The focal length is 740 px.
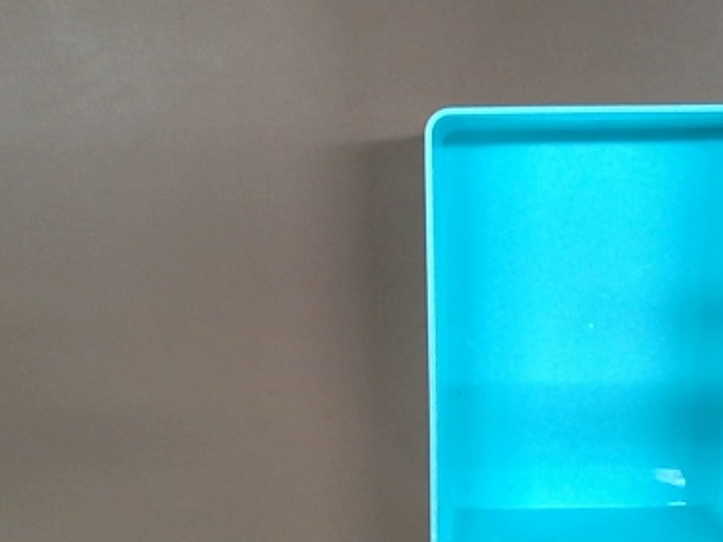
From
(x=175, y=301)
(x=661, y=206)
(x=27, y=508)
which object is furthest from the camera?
(x=27, y=508)

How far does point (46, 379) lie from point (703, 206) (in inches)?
20.23

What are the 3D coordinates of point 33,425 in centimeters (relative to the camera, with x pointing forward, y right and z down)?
(60.1, -25.8, 12.3)

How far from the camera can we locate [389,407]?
56.5 centimetres

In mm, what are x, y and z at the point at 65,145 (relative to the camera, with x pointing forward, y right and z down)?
(559, -213, -90)

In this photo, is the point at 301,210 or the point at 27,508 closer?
the point at 301,210

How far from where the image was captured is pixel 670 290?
52.6cm

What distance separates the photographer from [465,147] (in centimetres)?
52.5

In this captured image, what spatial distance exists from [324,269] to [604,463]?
264 millimetres

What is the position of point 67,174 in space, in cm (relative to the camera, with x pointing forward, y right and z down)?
(56.2, -21.3, -7.0)

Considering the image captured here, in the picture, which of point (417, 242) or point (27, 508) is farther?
point (27, 508)

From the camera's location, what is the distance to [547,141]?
0.516m

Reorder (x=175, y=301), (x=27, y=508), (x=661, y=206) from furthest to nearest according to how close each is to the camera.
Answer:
(x=27, y=508) → (x=175, y=301) → (x=661, y=206)

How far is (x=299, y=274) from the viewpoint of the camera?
21.87 inches

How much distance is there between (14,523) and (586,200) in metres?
0.524

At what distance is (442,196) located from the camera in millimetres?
532

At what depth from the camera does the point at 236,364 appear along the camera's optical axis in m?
0.573

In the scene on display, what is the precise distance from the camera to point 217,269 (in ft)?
1.843

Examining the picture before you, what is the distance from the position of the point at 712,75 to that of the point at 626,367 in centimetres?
21.9

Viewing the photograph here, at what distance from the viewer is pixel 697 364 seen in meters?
0.532

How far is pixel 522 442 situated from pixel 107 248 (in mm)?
347

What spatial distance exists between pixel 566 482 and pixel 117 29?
1.546ft
